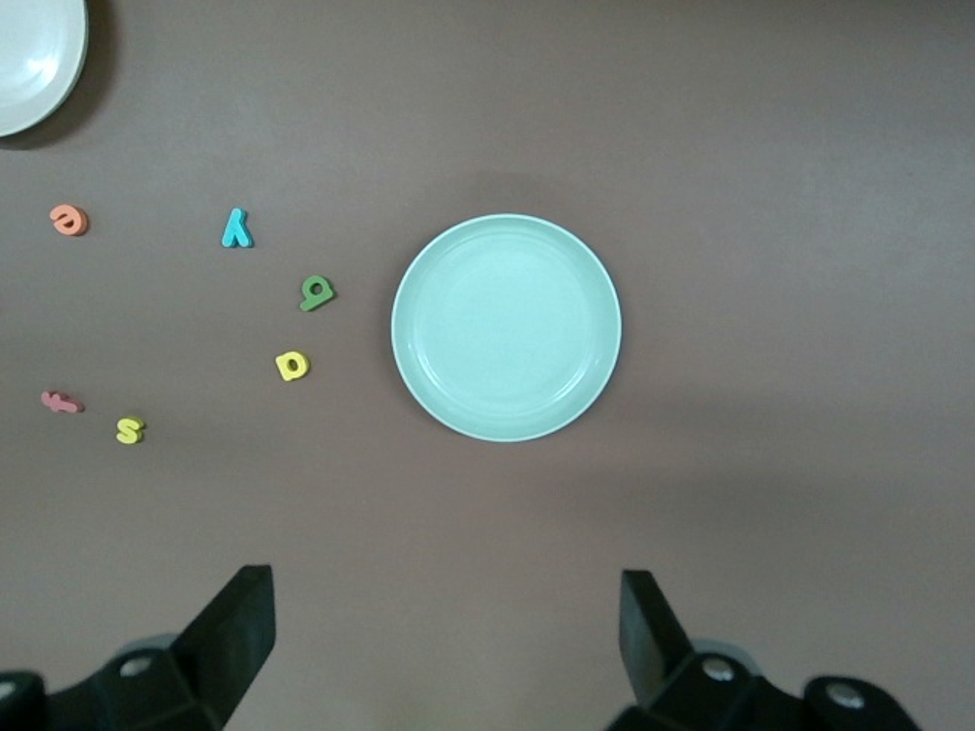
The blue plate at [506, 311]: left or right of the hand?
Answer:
right
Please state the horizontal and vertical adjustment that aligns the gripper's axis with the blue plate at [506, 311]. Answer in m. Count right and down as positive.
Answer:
(0.028, -0.067)
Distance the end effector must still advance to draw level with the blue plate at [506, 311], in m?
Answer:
0.374
